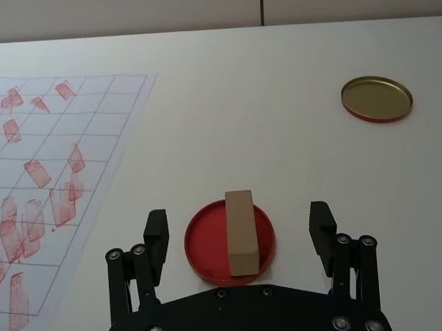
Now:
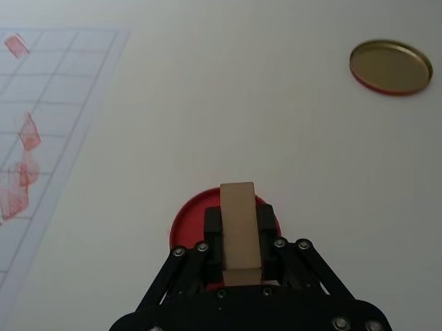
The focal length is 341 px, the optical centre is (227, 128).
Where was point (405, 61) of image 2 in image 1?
[389, 94]
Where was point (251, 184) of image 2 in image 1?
[249, 191]
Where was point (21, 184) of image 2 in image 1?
[69, 199]
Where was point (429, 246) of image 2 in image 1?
[406, 246]
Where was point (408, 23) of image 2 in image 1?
[394, 62]
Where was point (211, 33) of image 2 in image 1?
[224, 75]
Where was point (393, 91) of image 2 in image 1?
[378, 119]
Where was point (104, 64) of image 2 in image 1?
[135, 103]
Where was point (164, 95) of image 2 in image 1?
[184, 127]
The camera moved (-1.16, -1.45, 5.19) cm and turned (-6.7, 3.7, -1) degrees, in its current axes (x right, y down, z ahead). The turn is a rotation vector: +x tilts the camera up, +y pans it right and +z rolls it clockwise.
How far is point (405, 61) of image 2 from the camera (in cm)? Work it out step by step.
Match in image 1: (389, 94)
Lens distortion: small
Without the rotation = (389, 94) rotated by (6.7, -3.7, 1) degrees = (366, 57)
Disparity in x = 366 − 405 = -39 px
Pixels from centre = 366 − 227 = 139 px
Depth = (focal length × move right − pixels from centre × move ahead) ÷ disparity = (341 × (-1.16) − 139 × 5.19) ÷ (-39) = (-395.56 − 721.41) ÷ (-39) = -1116.97 ÷ (-39) = 28.6 cm
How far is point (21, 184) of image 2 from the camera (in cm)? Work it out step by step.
Match in image 1: (69, 199)
Lens distortion: small
Without the rotation = (69, 199) rotated by (6.7, -3.7, 1) degrees = (43, 157)
Disparity in y = 157 − 184 = -27 px
Pixels from centre = 157 − 128 = 29 px
Depth = (focal length × move down − pixels from centre × move ahead) ÷ disparity = (341 × (-1.45) − 29 × 5.19) ÷ (-27) = (-494.45 − 150.51) ÷ (-27) = -644.96 ÷ (-27) = 23.9 cm
